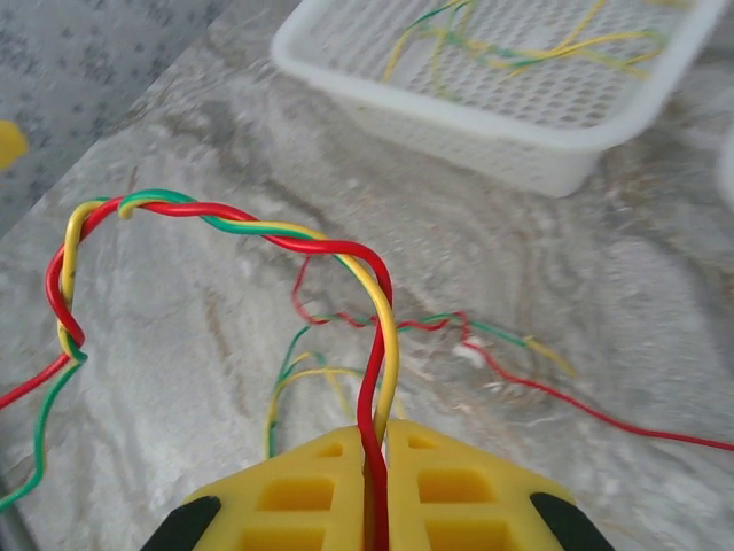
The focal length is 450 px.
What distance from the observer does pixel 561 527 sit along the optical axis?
0.055 m

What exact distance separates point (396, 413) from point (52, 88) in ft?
1.891

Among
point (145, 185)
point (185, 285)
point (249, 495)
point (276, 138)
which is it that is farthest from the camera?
point (145, 185)

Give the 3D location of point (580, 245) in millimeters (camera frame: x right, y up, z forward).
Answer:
(142, 21, 299)

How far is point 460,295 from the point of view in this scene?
0.309 m

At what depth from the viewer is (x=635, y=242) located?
288 millimetres

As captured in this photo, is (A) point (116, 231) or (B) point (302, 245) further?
(A) point (116, 231)

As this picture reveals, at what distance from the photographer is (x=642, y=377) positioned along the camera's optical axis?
0.253 metres

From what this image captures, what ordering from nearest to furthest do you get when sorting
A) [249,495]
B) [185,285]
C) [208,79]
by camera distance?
[249,495] < [185,285] < [208,79]

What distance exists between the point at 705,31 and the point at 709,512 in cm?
23.6

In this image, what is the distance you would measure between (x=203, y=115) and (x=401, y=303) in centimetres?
33.9

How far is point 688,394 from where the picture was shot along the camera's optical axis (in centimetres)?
24.2

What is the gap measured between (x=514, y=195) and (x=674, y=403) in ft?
0.550

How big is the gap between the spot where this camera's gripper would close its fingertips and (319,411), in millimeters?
220

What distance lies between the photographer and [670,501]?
22.4 cm

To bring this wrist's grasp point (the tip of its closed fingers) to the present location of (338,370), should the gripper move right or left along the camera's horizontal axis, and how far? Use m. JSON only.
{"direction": "left", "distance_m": 0.022}

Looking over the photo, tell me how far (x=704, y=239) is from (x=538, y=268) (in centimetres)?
9.9

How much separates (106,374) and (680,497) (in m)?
0.410

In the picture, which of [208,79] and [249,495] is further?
[208,79]

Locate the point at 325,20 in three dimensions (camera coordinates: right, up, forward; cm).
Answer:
(-3.4, 20.0, 34.7)

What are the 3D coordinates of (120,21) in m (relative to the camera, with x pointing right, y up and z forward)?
(-0.317, 0.326, 0.568)

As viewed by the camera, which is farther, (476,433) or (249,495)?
(476,433)

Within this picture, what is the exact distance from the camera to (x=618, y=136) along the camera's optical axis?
0.207 metres

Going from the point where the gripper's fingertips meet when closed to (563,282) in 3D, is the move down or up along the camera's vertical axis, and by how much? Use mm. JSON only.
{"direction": "up", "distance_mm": 31}

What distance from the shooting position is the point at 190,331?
368mm

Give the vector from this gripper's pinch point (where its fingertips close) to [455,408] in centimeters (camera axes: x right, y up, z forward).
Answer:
(5.3, -4.6, 18.4)

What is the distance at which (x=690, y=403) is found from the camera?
24.0cm
